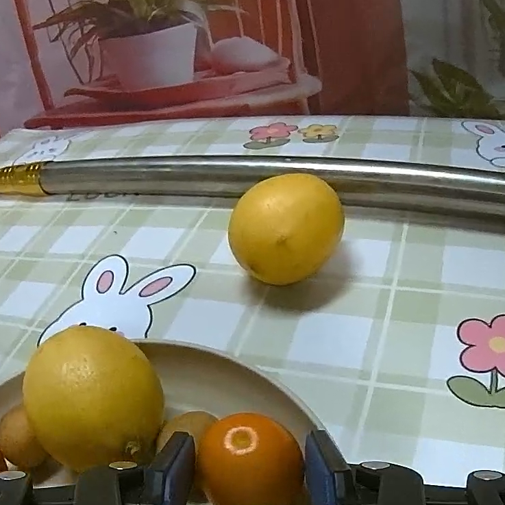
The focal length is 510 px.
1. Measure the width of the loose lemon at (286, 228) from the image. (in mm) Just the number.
60
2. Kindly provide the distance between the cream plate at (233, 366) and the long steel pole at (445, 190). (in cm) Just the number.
16.4
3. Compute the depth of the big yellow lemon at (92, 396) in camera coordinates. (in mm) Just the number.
170
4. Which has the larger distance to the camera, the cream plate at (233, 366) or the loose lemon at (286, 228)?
loose lemon
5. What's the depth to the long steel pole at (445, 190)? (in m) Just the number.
0.268
